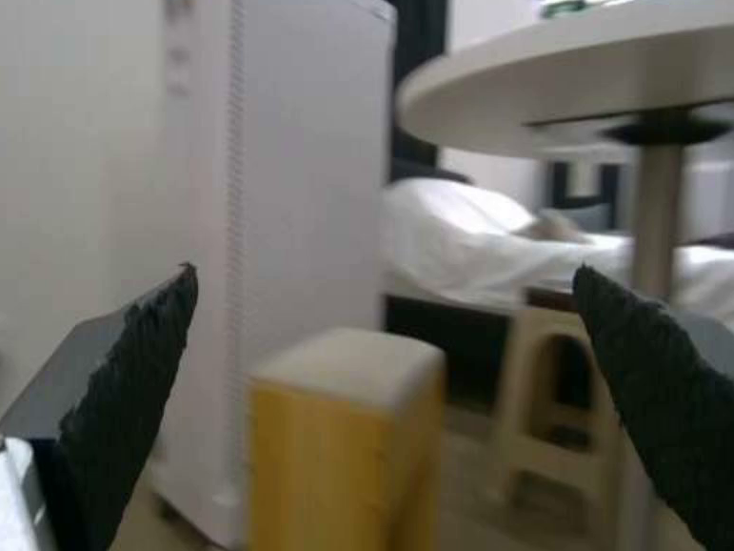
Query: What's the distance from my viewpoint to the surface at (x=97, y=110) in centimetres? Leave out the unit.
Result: 128.7
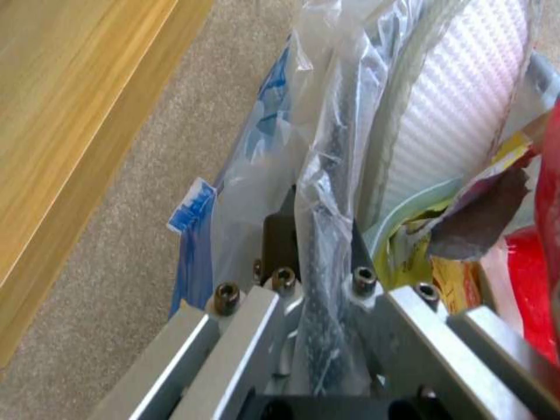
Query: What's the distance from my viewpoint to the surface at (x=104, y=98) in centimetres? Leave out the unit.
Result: 33.8
